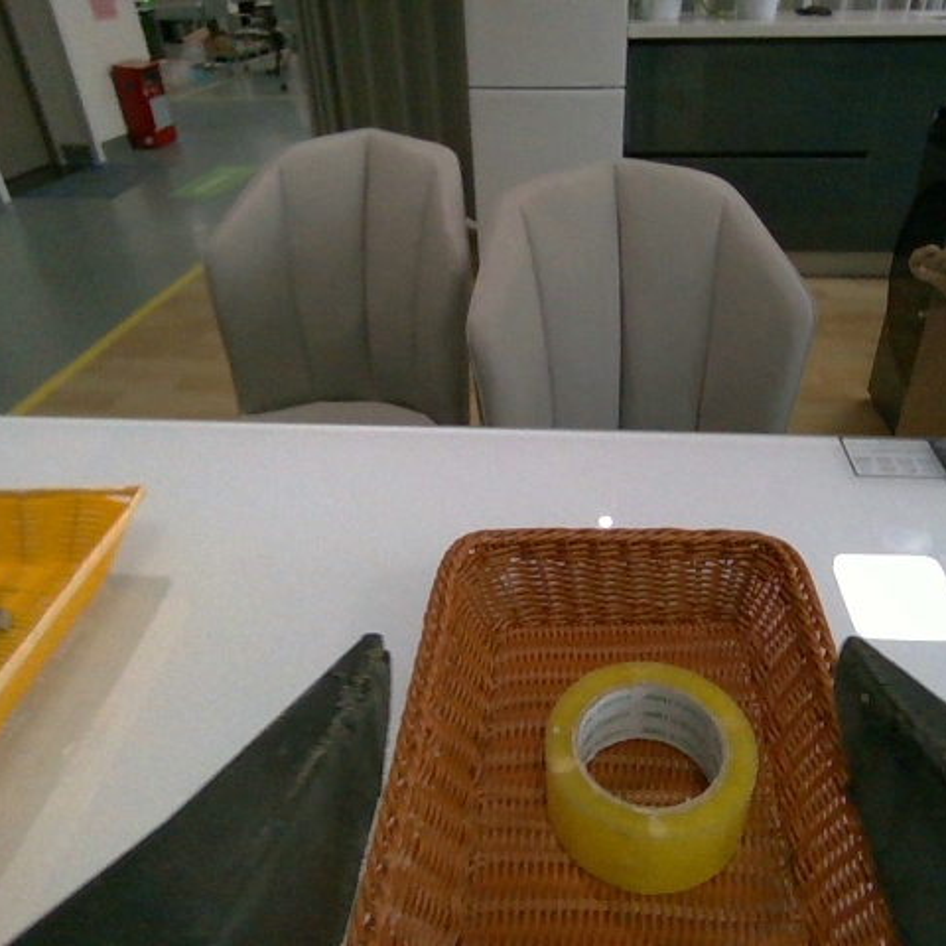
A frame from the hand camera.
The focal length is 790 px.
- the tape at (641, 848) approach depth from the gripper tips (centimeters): 16.4
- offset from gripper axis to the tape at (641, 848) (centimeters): right 3.7, then down 27.5
